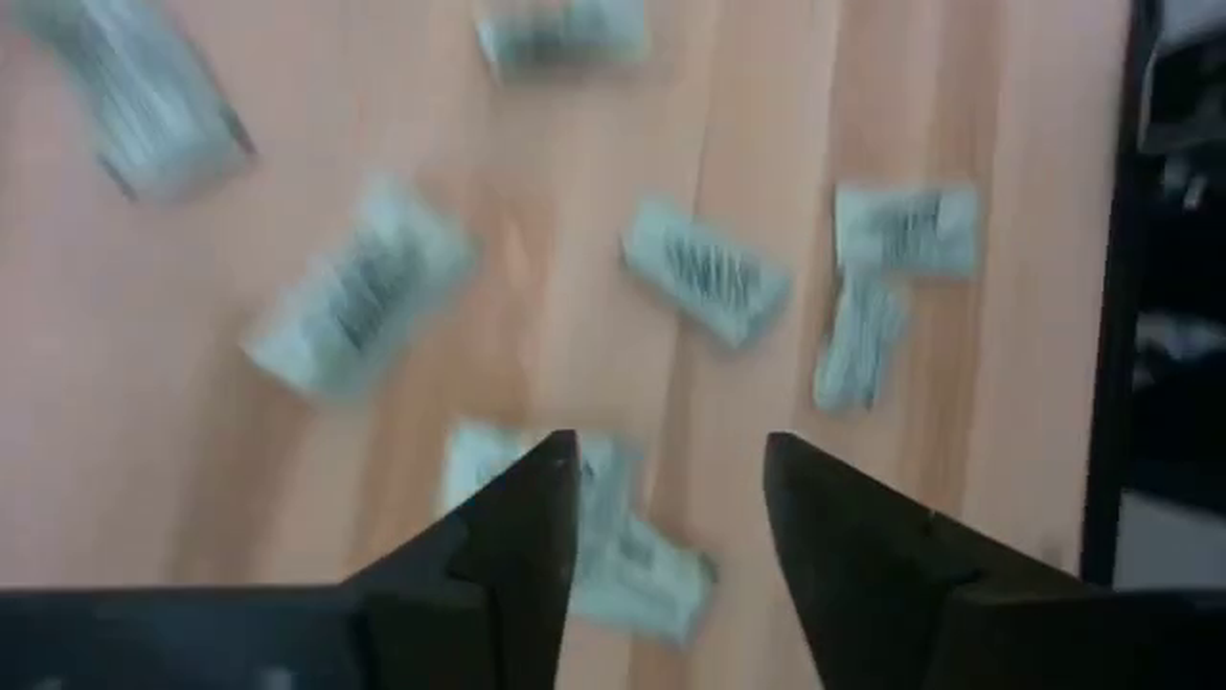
[request] camera fixed. does the green-white packet at (341, 324) move left or right to get centred horizontally?
[reply] Right.
[request] Would the green-white packet at (341, 324) turn out too wide for fingers spreading to 20 millimetres? True or false?
[reply] True.
[request] How do I get the pale green packet at (730, 288) to the location of the green-white packet at (341, 324)? Answer in camera directions: left/right, up/down, forward/back.
[reply] Left: 112 millimetres / down: 13 millimetres / back: 31 millimetres.
[request] The pale green packet at (730, 288) wider than 10 millimetres? True or false?
[reply] True.
